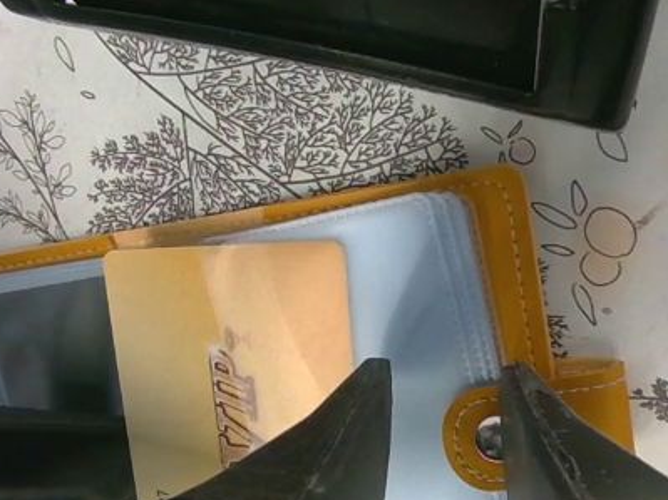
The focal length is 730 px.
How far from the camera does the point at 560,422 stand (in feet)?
0.331

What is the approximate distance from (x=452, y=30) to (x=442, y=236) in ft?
0.152

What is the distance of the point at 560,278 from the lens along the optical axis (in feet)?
0.480

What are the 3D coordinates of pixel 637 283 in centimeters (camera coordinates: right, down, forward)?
(6.2, 0.7, 14.0)

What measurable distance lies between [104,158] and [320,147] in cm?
5.7

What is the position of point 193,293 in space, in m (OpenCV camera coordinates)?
(-0.030, 0.010, 0.166)

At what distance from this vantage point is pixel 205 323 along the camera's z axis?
16.6 centimetres

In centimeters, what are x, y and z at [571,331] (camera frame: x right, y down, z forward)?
(5.0, 1.7, 14.7)

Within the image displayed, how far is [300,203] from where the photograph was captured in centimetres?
16.4

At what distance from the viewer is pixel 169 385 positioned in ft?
0.559

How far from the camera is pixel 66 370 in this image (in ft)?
0.622

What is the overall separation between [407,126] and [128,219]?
75 millimetres

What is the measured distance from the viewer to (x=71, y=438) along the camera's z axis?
6.89 inches

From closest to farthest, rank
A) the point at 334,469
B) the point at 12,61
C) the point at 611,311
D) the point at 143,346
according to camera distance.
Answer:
the point at 334,469 → the point at 611,311 → the point at 143,346 → the point at 12,61

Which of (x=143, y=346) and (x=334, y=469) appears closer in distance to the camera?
(x=334, y=469)

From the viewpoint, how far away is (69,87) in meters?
0.188

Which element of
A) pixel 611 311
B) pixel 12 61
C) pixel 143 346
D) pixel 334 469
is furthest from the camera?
pixel 12 61

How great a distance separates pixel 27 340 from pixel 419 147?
0.110m

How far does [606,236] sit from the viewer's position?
141mm

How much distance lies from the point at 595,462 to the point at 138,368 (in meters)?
0.115

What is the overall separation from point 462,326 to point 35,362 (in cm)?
11.0

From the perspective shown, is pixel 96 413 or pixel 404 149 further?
pixel 96 413

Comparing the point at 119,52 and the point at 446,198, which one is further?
the point at 119,52
